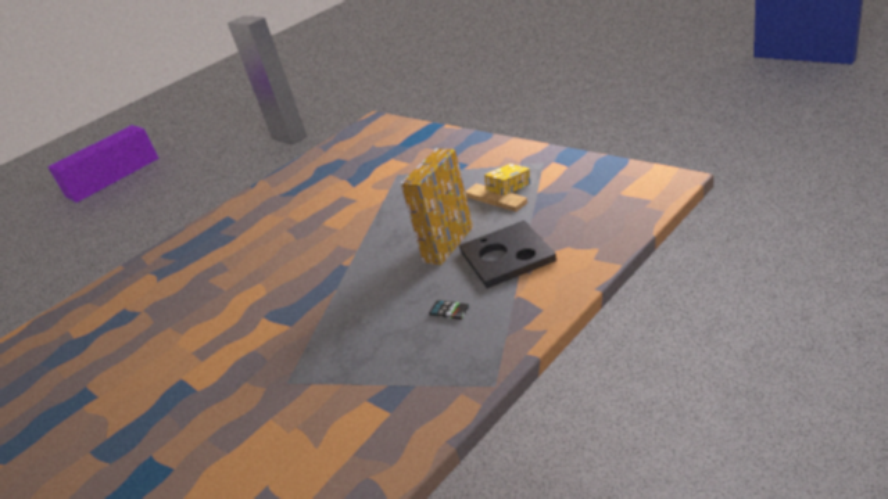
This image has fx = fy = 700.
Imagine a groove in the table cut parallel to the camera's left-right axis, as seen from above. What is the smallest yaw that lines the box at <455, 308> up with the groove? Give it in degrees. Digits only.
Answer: 25
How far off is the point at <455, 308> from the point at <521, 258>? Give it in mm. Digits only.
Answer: 152
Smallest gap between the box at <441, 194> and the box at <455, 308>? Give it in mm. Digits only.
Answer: 99
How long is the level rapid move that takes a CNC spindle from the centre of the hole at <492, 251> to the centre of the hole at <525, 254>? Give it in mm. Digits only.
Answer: 57
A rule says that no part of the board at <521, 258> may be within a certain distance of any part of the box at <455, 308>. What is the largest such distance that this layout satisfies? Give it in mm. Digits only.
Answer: 48
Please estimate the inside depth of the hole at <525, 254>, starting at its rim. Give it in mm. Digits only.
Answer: 12
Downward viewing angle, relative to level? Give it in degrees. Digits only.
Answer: 34
